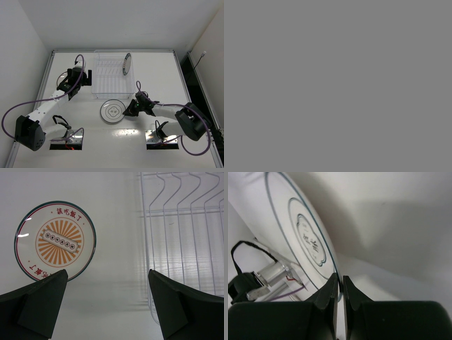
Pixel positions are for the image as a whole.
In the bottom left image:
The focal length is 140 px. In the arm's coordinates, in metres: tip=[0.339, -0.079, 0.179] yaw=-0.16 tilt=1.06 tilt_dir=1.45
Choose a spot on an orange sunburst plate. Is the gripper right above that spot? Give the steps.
Orange sunburst plate: pixel (56, 240)
Spot straight below the gripper: (115, 277)
Gap right in the image ≈ -0.144 m
Gap up in the image ≈ 0.092 m
Image right, in the arm's axes = (cos(yaw), sin(yaw)) = (cos(-0.16), sin(-0.16)) = (0.987, -0.159)
Image up, in the arm's axes = (-sin(yaw), cos(yaw)) = (0.159, 0.987)
Move = gap right · image right + gap up · image up = -0.144 · (0.987, -0.159) + 0.092 · (0.159, 0.987) = (-0.127, 0.114) m
Target = tip + move = (0.339, -0.079) + (-0.127, 0.114) = (0.212, 0.035) m
Distance to move = √((-0.127)² + 0.114²) = 0.171 m
Lined up (within 0.02 m)? 0.171 ≥ 0.02, so no
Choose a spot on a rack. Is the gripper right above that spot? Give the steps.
Rack: pixel (182, 242)
Spot straight below the gripper: (115, 277)
Gap right in the image ≈ 0.156 m
Gap up in the image ≈ 0.080 m
Image right, in the arm's axes = (cos(yaw), sin(yaw)) = (cos(-0.16), sin(-0.16)) = (0.987, -0.159)
Image up, in the arm's axes = (-sin(yaw), cos(yaw)) = (0.159, 0.987)
Move = gap right · image right + gap up · image up = 0.156 · (0.987, -0.159) + 0.080 · (0.159, 0.987) = (0.167, 0.054) m
Target = tip + move = (0.339, -0.079) + (0.167, 0.054) = (0.506, -0.025) m
Distance to move = √(0.167² + 0.054²) = 0.176 m
Lined up (within 0.02 m)? 0.176 ≥ 0.02, so no
